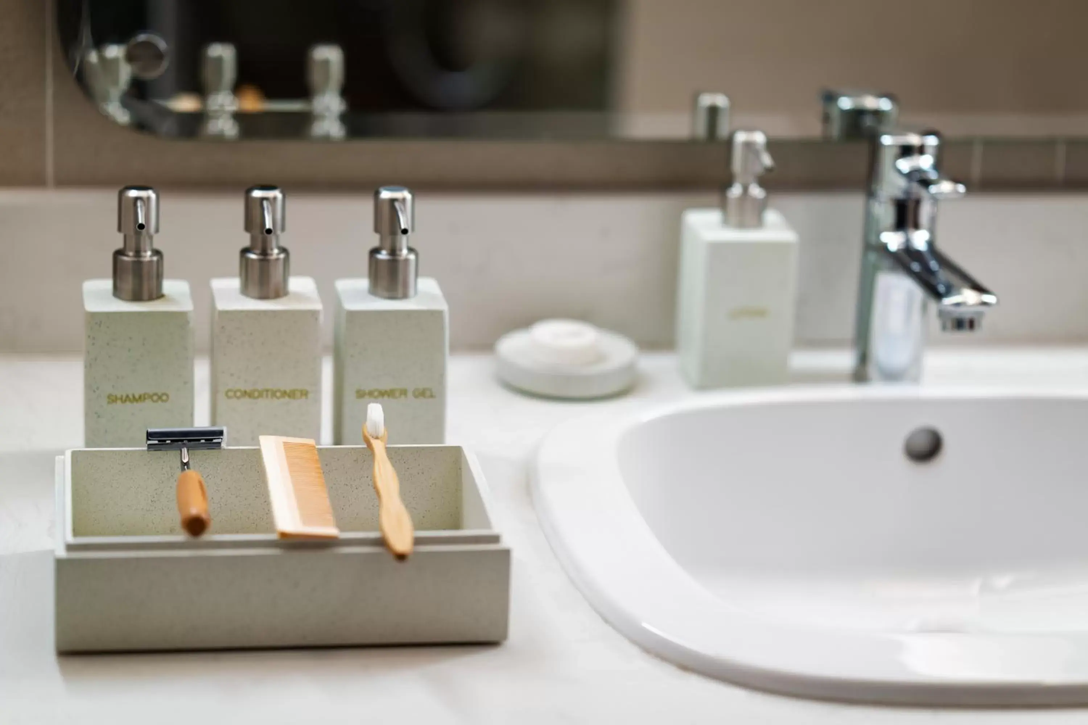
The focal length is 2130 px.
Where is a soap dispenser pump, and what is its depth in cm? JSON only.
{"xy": [137, 336], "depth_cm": 128.3}
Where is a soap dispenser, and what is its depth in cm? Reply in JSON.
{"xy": [392, 336], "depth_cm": 131.2}
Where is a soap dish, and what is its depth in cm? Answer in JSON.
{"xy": [567, 360], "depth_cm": 149.5}
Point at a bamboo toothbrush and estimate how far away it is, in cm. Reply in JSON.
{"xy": [387, 487], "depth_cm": 113.4}
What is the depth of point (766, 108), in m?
1.61
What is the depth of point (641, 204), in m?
1.59
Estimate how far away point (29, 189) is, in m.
1.53
